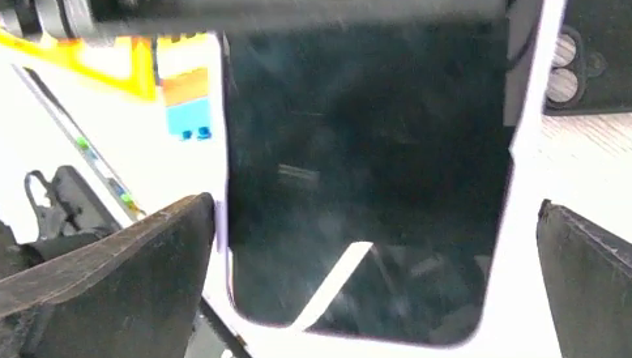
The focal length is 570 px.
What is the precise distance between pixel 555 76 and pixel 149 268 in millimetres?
228

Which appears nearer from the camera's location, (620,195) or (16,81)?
(620,195)

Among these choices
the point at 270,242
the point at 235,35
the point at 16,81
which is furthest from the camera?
the point at 16,81

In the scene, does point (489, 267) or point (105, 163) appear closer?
point (489, 267)

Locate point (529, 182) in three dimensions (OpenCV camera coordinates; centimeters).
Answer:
(11.2, 0.2, 28.5)

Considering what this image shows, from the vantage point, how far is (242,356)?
41.6cm

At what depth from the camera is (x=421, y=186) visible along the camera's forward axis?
0.14 metres

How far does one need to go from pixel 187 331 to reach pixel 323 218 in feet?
0.14

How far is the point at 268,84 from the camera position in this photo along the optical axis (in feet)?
0.43

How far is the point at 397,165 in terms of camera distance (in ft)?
0.44

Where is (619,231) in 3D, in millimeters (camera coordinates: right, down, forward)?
(148, 26, 260)

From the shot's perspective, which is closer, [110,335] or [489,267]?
[110,335]

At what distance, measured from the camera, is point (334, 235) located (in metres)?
0.15

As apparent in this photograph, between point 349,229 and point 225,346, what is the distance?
0.31 m

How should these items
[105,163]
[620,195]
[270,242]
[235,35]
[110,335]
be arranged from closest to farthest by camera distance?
1. [110,335]
2. [235,35]
3. [270,242]
4. [620,195]
5. [105,163]

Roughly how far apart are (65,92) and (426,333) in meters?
0.47

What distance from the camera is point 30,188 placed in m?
0.56

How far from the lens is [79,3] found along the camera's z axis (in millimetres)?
104

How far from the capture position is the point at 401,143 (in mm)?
132

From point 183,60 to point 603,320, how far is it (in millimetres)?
337

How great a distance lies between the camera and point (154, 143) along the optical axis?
46.0cm

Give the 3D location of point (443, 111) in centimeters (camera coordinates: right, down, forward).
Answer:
(2.9, -1.5, 12.6)

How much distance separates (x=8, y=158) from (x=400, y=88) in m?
0.56
